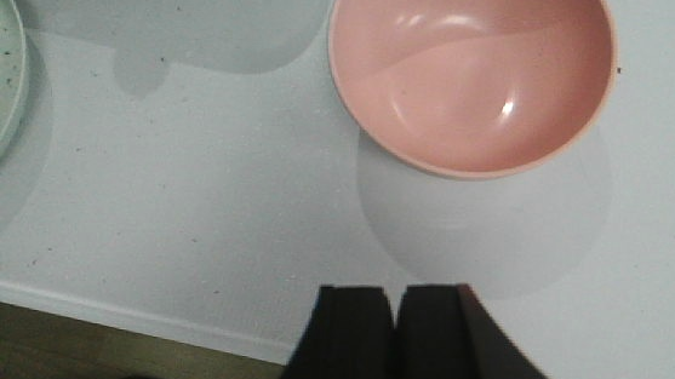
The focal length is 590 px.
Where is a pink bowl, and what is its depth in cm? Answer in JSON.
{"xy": [473, 45], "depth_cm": 31.7}
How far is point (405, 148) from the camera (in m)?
0.302
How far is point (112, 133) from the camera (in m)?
0.322
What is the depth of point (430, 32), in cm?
31.7
